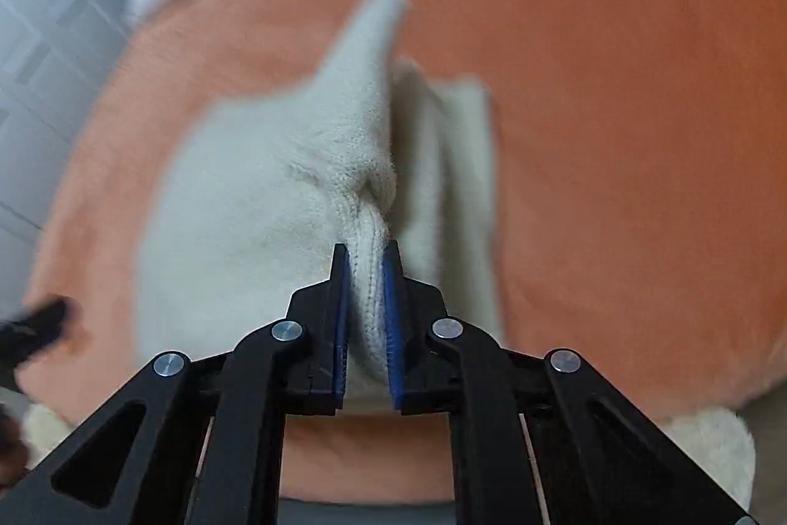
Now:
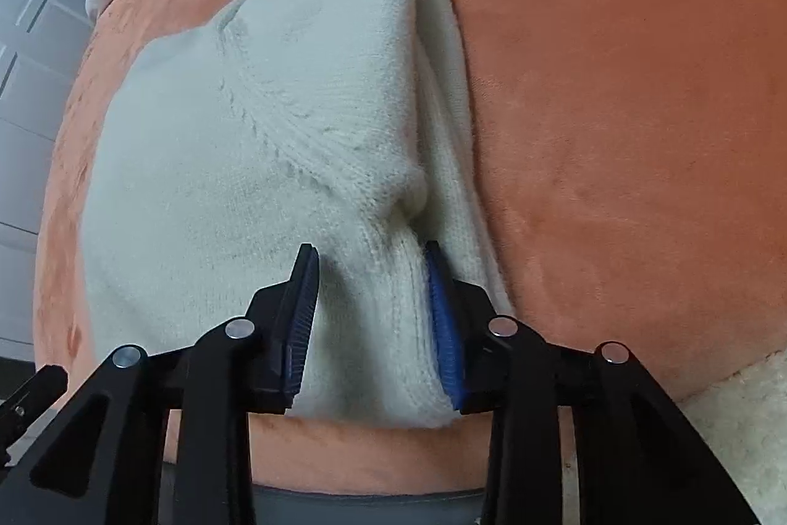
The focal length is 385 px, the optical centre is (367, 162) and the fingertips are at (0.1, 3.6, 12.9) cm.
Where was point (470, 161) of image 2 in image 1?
[489, 245]
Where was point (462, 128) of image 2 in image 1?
[485, 220]
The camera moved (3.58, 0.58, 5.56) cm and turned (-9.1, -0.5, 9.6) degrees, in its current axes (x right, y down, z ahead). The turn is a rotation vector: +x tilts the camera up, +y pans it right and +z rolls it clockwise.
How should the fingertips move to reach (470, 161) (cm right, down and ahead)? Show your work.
Same point in image 1: (489, 245)
Lens distortion: too large to triangulate
Estimated depth: about 15.5 cm
Right of the camera = (x - centre x) * depth / focal length = (470 - 367) * 15.5 / 385 = 4.1 cm
Down from the camera = (y - centre y) * depth / focal length = (161 - 162) * 15.5 / 385 = 0.0 cm
Offset = (right, down, depth) - fingertips = (4.1, 0.0, 15.5) - (0.1, 3.6, 12.9) = (4.0, -3.6, 2.6) cm
Between the fingers? no
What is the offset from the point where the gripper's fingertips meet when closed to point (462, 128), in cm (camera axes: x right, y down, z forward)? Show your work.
Same point in image 1: (485, 220)
Lens distortion: too large to triangulate
Estimated depth: about 15.9 cm
Right of the camera = (x - centre x) * depth / focal length = (462 - 367) * 15.9 / 385 = 3.9 cm
Down from the camera = (y - centre y) * depth / focal length = (128 - 162) * 15.9 / 385 = -1.4 cm
Offset = (right, down, depth) - fingertips = (3.9, -1.4, 15.9) - (0.1, 3.6, 12.9) = (3.8, -5.0, 3.0) cm
Between the fingers? no
